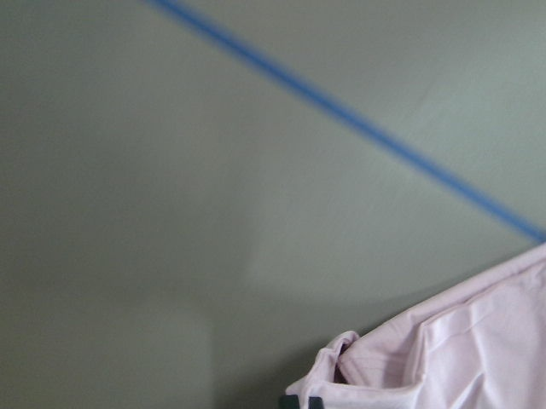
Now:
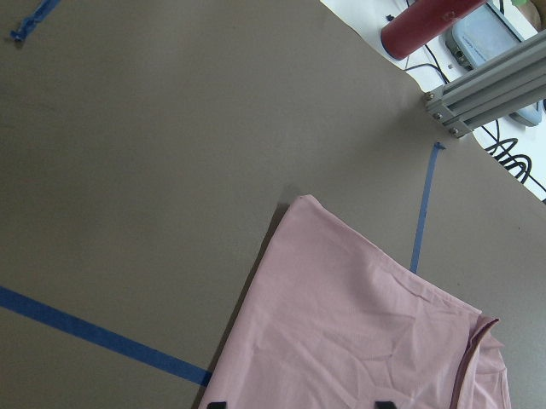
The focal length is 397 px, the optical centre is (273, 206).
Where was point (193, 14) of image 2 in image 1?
out of view
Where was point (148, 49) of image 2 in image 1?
out of view
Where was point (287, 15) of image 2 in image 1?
out of view
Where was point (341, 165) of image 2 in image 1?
out of view
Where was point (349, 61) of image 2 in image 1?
out of view
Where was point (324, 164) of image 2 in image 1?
out of view
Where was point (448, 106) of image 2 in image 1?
out of view
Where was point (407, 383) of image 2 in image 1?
out of view
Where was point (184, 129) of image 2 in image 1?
out of view
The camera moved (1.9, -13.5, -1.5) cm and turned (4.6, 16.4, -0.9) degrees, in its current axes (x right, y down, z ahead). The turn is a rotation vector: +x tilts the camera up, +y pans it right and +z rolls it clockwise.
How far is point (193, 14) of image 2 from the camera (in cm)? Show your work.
Match in image 1: out of view, so can't triangulate
Depth by eye: about 35.0 cm
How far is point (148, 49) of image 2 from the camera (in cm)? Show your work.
Match in image 1: out of view, so can't triangulate
Depth by eye: about 31.9 cm
